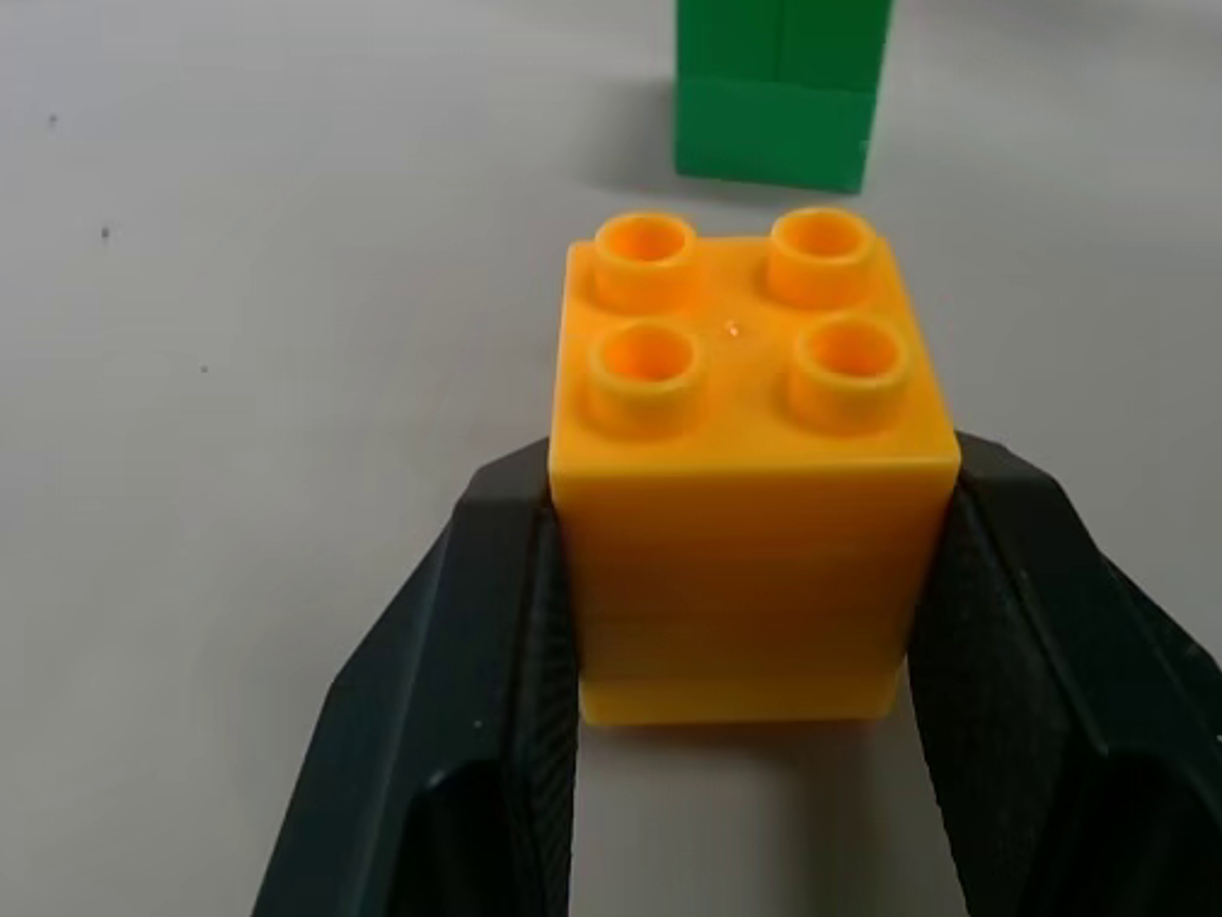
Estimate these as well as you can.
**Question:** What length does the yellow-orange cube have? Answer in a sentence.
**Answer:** Based on the photo, the length of the yellow-orange cube is estimated at 1.9 in.

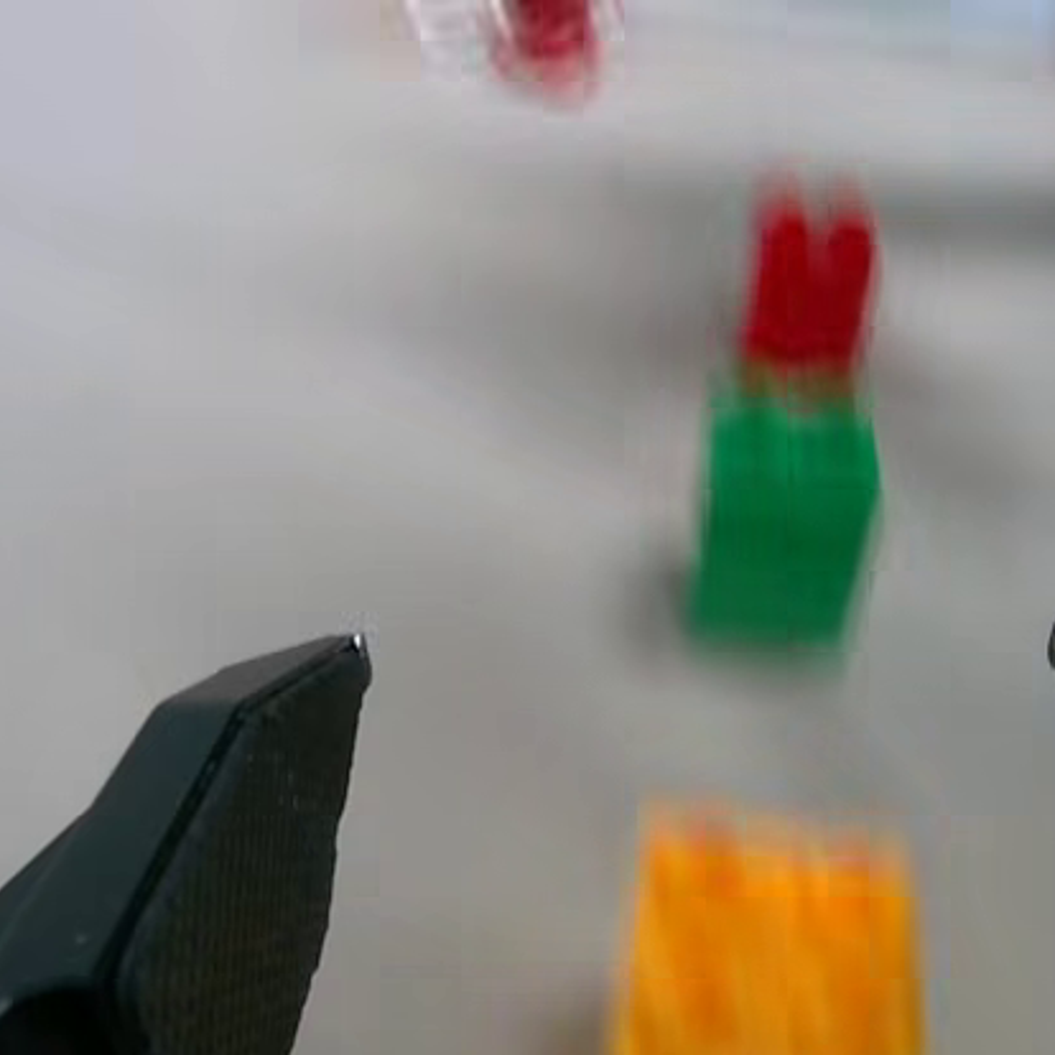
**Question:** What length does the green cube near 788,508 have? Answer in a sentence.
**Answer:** Based on the photo, the length of the green cube near 788,508 is estimated at 1.8 in.

